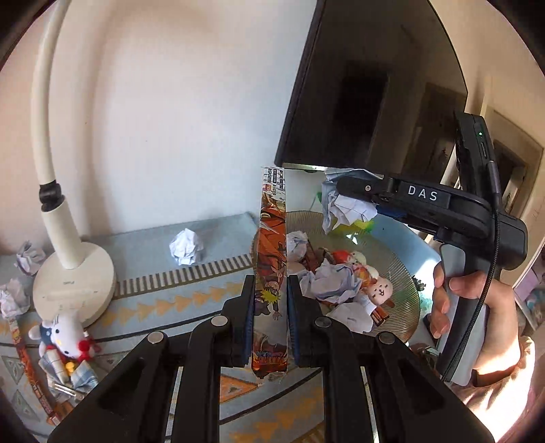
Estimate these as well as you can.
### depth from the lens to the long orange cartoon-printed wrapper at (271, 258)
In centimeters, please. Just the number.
11.5

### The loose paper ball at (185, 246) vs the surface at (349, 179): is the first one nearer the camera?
no

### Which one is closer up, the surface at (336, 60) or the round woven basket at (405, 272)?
surface at (336, 60)

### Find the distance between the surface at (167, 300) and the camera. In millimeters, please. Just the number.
234

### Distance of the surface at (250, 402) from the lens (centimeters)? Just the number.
15.9

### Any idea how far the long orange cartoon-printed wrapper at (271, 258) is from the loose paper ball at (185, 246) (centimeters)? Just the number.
18.2

